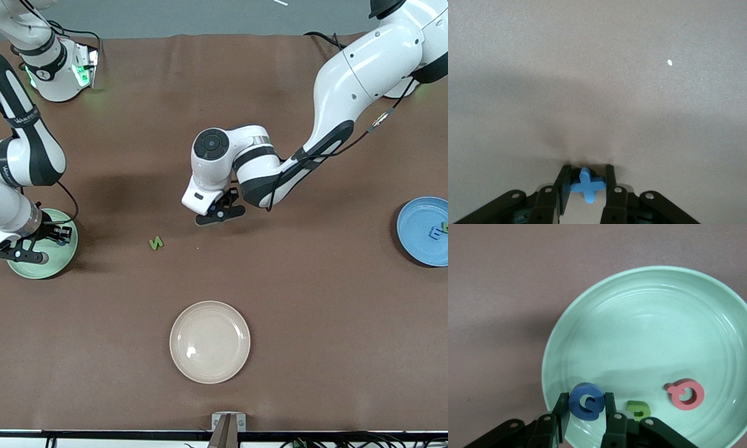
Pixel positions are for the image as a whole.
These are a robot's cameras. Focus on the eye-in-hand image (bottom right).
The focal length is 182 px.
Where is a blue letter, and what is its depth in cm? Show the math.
Pixel: (586, 401)
Opposite edges: (578, 418), (595, 385)
Apparent size = √((595 − 578)² + (418 − 385)²) = 37 px
Actual size ≈ 3.1 cm
Depth = focal length × actual size ÷ apparent size = 182 × 3.1 ÷ 37 = 15.2 cm
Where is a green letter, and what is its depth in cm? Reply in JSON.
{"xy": [638, 409], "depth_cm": 18.3}
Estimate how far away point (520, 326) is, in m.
0.18
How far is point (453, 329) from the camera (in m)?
0.18
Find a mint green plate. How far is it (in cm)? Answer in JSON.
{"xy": [644, 317], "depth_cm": 17.1}
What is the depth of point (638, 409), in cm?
18.3
